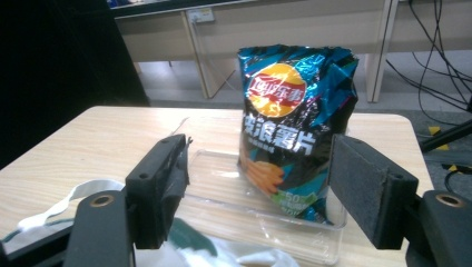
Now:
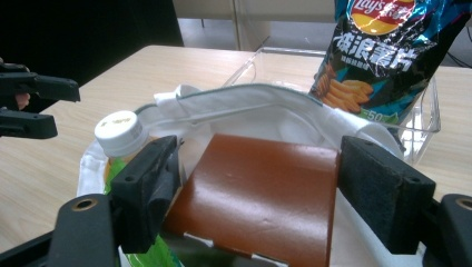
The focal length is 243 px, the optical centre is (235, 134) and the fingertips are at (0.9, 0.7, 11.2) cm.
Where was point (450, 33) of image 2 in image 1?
[342, 116]
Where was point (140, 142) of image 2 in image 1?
out of view
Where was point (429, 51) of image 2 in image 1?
[325, 136]
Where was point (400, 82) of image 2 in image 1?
[306, 165]
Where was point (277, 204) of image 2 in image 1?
out of view
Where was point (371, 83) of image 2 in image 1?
[280, 166]
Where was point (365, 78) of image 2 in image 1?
[274, 160]
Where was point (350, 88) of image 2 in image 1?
[263, 169]
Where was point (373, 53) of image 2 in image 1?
[276, 136]
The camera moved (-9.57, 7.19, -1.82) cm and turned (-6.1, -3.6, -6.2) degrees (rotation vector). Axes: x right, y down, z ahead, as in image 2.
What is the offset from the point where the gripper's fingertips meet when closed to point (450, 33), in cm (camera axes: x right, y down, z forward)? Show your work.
Match in image 1: (342, 116)
Lens distortion: small
Corrected for the turn = (342, 116) rotated by (6.1, 3.6, 6.2) degrees = (365, 102)
Parallax in x = 365 - 450 = -85 px
Pixels from centre = 365 - 235 = 130 px
Depth = (focal length · move right - pixels from centre · move ahead) / parallax = (243 · (-9.57) - 130 · (-1.82)) / (-85) = (-2325.51 - (-236.6)) / (-85) = -2088.91 / (-85) = 24.6 cm
Right of the camera = (x - centre x) · depth / focal length = (450 - 235) · 24.6 / 243 = 21.8 cm
Down from the camera = (y - centre y) · depth / focal length = (33 - 134) · 24.6 / 243 = -10.2 cm
Offset = (right, down, depth) - fingertips = (21.8, -10.2, 24.6) - (0.9, 0.7, 11.2) = (20.9, -10.9, 13.4) cm
Between the fingers? no
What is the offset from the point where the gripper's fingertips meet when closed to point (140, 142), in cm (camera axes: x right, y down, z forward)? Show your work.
Match in image 1: out of view, so can't triangulate
Estimated depth ≈ 16.5 cm
Right of the camera = (x - centre x) · depth / focal length = (140 - 235) · 16.5 / 243 = -6.5 cm
Down from the camera = (y - centre y) · depth / focal length = (142 - 134) · 16.5 / 243 = 0.5 cm
Offset = (right, down, depth) - fingertips = (-6.5, 0.5, 16.5) - (0.9, 0.7, 11.2) = (-7.4, -0.2, 5.3) cm
Between the fingers? no
